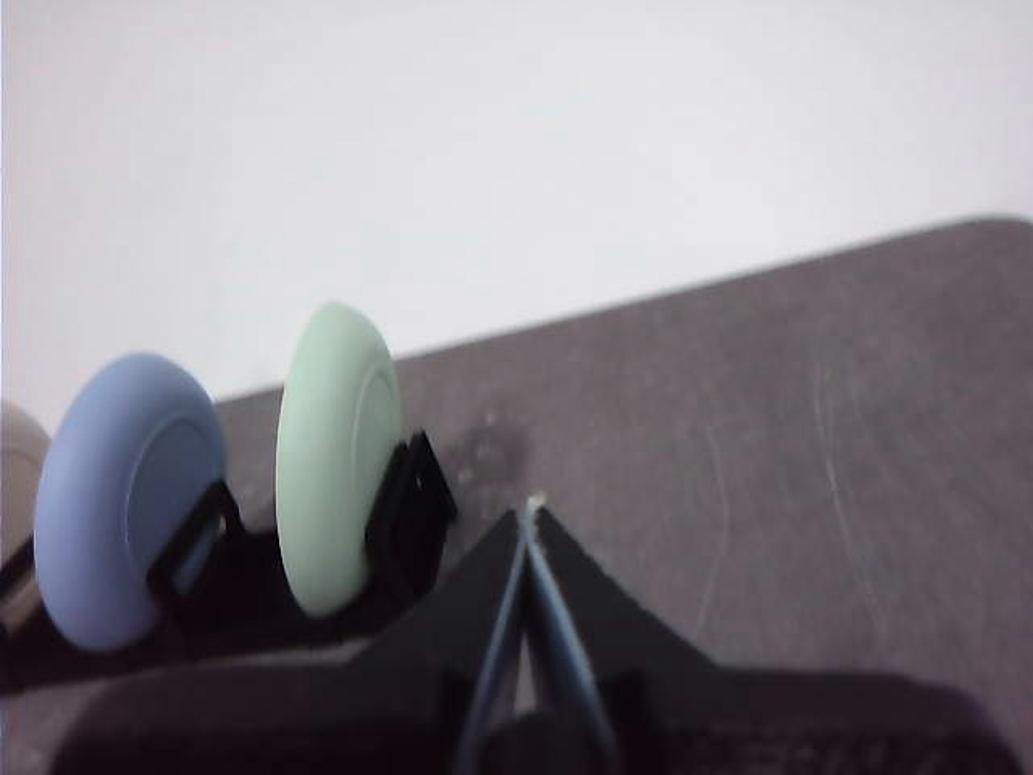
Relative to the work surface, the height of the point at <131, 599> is 70 mm.
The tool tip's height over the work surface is 239 mm.
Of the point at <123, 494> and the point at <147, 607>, the point at <147, 607> is lower.
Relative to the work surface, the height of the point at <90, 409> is 184 mm.
